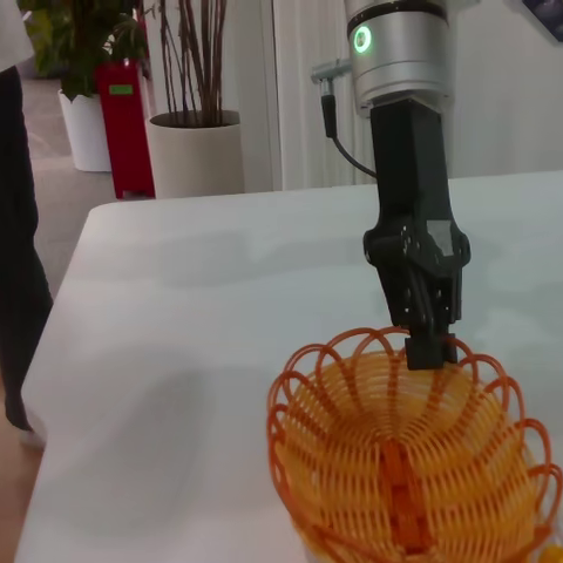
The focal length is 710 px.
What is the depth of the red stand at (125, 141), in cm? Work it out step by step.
Actual span ≈ 53.8 cm
Edge pixels: (116, 63), (132, 191)
Span in pixels = √((132 − 116)² + (191 − 63)²) = 129 px
Depth = focal length × actual span ÷ span in pixels = 710 × 53.8 ÷ 129 = 296.1 cm
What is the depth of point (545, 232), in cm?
70.2
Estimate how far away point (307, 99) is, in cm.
176.5
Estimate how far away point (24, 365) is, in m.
1.425
